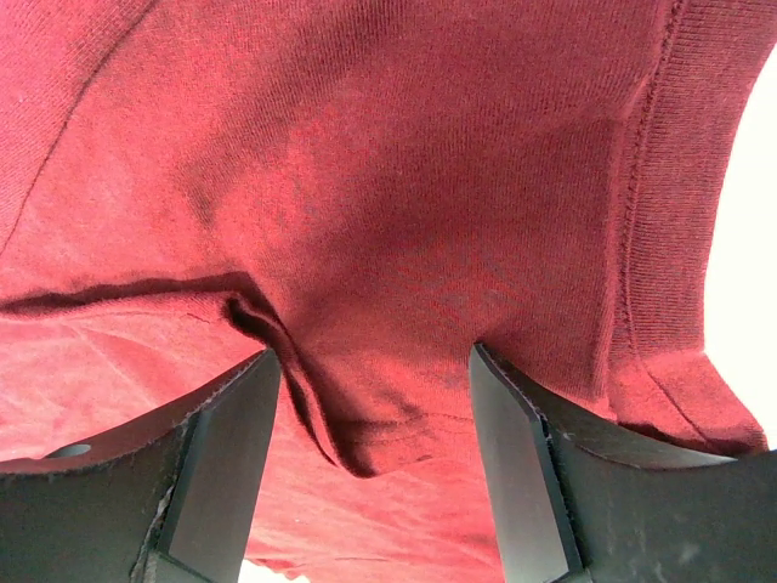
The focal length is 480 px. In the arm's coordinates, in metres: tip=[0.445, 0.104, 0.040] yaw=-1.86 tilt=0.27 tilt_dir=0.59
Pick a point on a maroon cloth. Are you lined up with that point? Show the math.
Maroon cloth: pixel (366, 188)
Where the gripper would land: (376, 348)
Offset right in the picture: about 0.000 m
Offset up in the picture: about 0.056 m
Picture right, in the arm's axes = (cos(yaw), sin(yaw)) = (cos(-1.86), sin(-1.86)) = (-0.285, -0.958)
Picture up, in the arm's axes = (-sin(yaw), cos(yaw)) = (0.958, -0.285)
Move = offset right * picture right + offset up * picture up = 0.000 * (-0.285, -0.958) + 0.056 * (0.958, -0.285) = (0.054, -0.016) m
New position = tip + move = (0.445, 0.104) + (0.054, -0.016) = (0.499, 0.088) m
Length of the move = sqrt(0.054^2 + (-0.016)^2) = 0.056 m
Lined up (within 0.02 m)? 0.056 >= 0.02, so no
